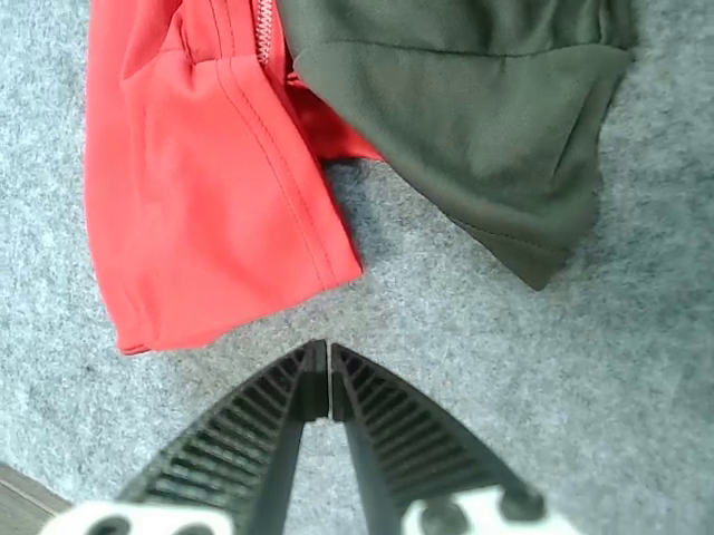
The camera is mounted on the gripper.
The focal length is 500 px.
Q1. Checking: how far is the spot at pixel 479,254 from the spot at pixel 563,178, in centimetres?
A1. 4.3 cm.

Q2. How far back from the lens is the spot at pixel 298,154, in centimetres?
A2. 19.8 cm.

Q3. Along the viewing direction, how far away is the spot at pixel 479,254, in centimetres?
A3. 20.7 cm.

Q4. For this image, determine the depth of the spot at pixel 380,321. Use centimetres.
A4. 22.0 cm.

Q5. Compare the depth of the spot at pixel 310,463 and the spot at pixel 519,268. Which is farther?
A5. The spot at pixel 310,463.

